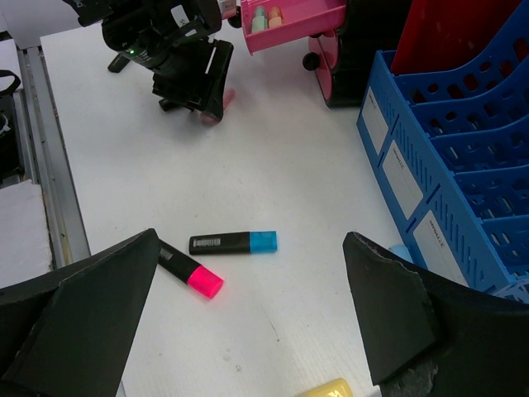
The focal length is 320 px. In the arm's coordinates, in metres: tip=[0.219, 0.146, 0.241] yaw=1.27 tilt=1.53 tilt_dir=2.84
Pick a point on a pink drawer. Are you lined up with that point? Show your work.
Pink drawer: at (312, 16)
Going straight down, the gripper lands at: (255, 351)
Gap right in the image ~ 0.066 m
Gap up in the image ~ 0.364 m
Image right, in the arm's axes = (cos(yaw), sin(yaw)) = (cos(1.27), sin(1.27)) = (0.296, 0.955)
Image up, in the arm's axes = (-sin(yaw), cos(yaw)) = (-0.955, 0.296)
Move = gap right * image right + gap up * image up = 0.066 * (0.296, 0.955) + 0.364 * (-0.955, 0.296) = (-0.328, 0.171) m
Target = tip + move = (0.219, 0.146) + (-0.328, 0.171) = (-0.109, 0.317) m
Distance to move = sqrt((-0.328)**2 + 0.171**2) = 0.370 m
Lined up (within 0.02 m)? 0.370 >= 0.02, so no
